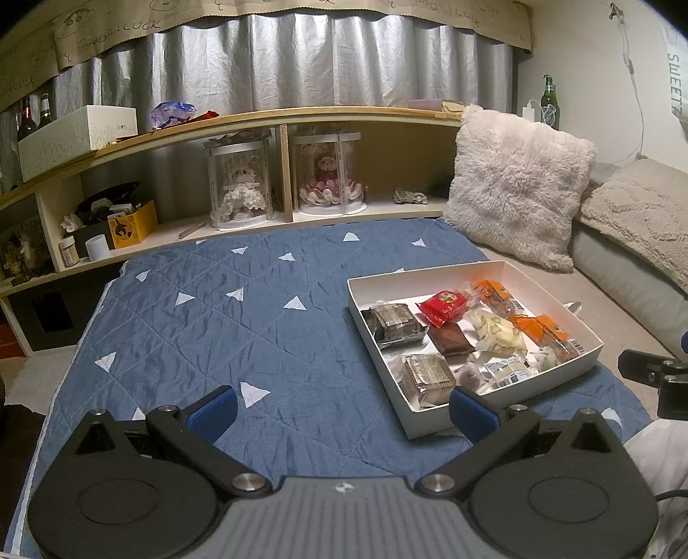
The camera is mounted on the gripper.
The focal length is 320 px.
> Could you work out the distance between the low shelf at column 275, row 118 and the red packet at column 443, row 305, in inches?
around 21.9 in
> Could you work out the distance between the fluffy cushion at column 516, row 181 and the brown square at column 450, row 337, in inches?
around 18.3 in
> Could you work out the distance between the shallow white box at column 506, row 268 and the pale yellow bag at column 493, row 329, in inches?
around 8.5 in
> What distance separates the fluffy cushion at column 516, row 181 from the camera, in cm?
around 62.5 cm
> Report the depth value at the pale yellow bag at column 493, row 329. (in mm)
around 414 mm
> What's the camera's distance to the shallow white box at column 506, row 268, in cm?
around 56.5 cm
